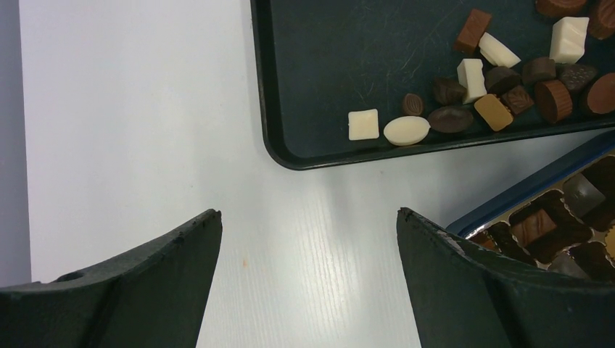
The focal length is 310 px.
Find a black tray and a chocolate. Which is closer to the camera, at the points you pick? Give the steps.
Black tray: pixel (351, 54), depth ≈ 31.8 cm
Chocolate: pixel (451, 119), depth ≈ 27.4 cm
Comparison: 27.4 < 31.8
Closer: chocolate
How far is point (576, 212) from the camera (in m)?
0.244
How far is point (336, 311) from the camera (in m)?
0.297
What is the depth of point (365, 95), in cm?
31.0
